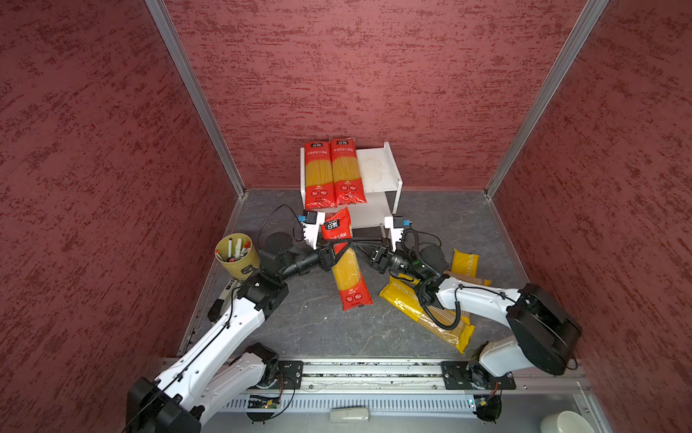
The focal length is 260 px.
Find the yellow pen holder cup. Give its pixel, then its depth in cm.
(230, 248), 89.7 cm
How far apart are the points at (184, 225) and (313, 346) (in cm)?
57.3
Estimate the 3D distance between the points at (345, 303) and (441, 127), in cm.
74.3
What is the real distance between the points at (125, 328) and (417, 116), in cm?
107.5
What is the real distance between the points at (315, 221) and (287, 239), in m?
0.094
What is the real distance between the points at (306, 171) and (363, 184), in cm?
17.9
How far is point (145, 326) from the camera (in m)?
0.702
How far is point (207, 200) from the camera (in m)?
1.000
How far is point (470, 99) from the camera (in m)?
0.926
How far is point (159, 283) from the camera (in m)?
0.753
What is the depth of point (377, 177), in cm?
80.7
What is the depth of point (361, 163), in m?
0.845
